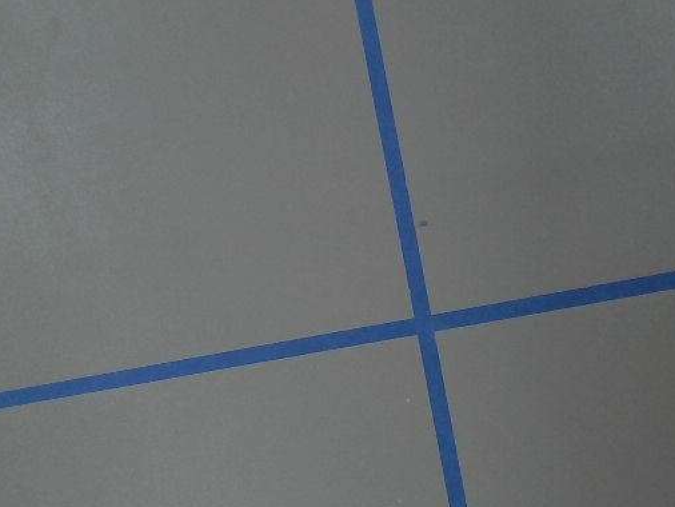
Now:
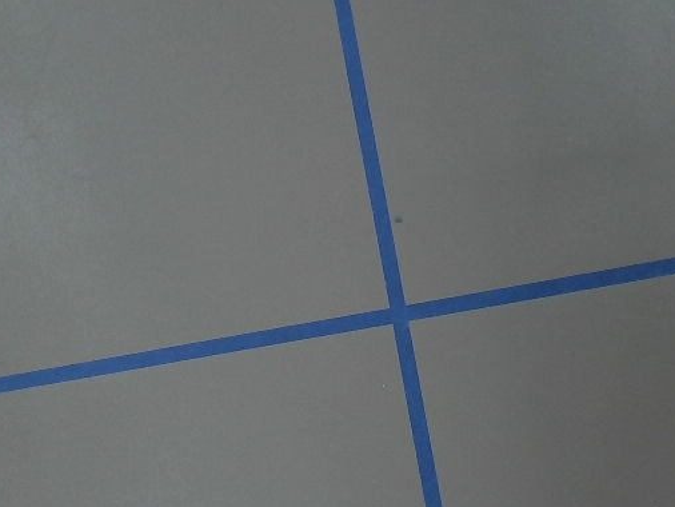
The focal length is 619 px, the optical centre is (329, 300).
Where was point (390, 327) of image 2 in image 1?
[414, 338]
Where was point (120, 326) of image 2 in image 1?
[132, 337]
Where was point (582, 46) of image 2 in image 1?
[623, 31]
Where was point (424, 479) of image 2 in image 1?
[451, 498]
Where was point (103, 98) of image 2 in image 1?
[109, 97]
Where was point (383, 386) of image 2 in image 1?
[407, 400]
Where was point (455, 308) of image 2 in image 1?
[484, 318]
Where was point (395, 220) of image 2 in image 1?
[419, 224]
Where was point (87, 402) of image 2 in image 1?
[99, 416]
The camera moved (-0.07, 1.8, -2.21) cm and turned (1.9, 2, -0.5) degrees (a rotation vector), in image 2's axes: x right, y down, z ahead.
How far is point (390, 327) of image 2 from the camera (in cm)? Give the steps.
Same point in image 1: (414, 338)
Lens distortion: small
With the camera's turn undone = (414, 338) rotated by (-1.9, -2, 0.5) degrees = (392, 359)
Shift in y = 359 − 327 = 32 px
Pixels from centre = 359 − 300 = 59 px
Depth = (focal length × move down − pixels from centre × move ahead) / shift = (619 × 1.8 − 59 × (-2.21)) / 32 = (1114.2 − (-130.39)) / 32 = 1244.59 / 32 = 38.9 cm
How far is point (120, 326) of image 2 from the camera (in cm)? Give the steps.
Same point in image 1: (132, 337)
Lens distortion: small
With the camera's turn undone = (132, 337) rotated by (-1.9, -2, 0.5) degrees = (107, 356)
Shift in y = 356 − 326 = 30 px
Pixels from centre = 356 − 300 = 56 px
Depth = (focal length × move down − pixels from centre × move ahead) / shift = (619 × 1.8 − 56 × (-2.21)) / 30 = (1114.2 − (-123.76)) / 30 = 1237.96 / 30 = 41.3 cm
